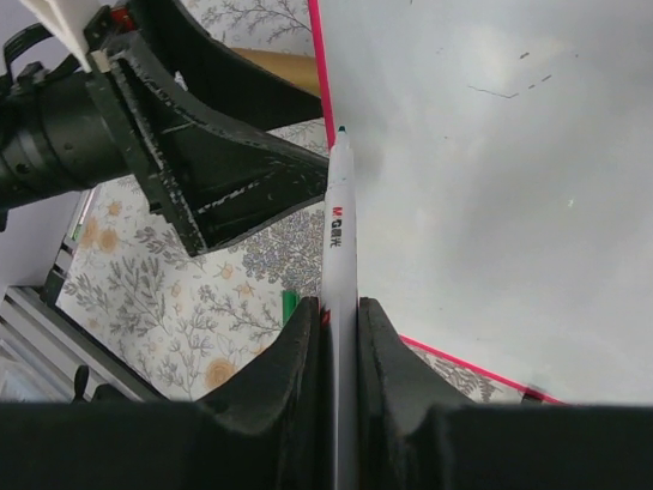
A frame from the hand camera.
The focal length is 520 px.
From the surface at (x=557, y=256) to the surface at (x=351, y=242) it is 17 centimetres.
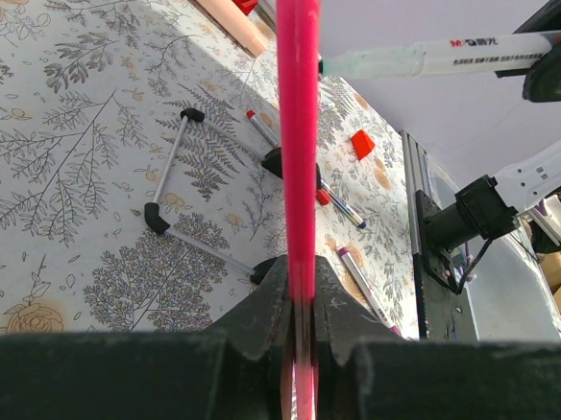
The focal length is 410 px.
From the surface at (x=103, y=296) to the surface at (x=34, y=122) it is 13 centimetres.
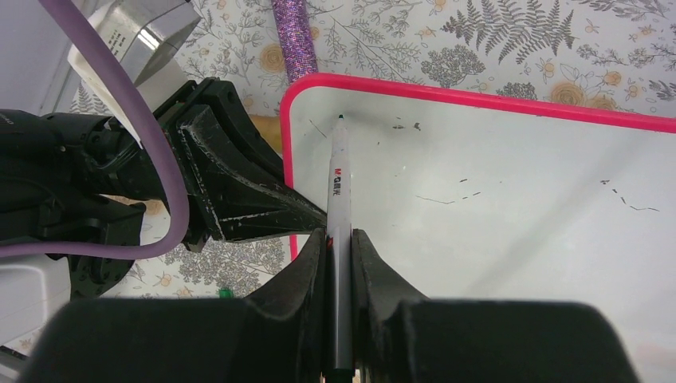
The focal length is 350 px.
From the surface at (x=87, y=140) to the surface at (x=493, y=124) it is 24 centimetres.
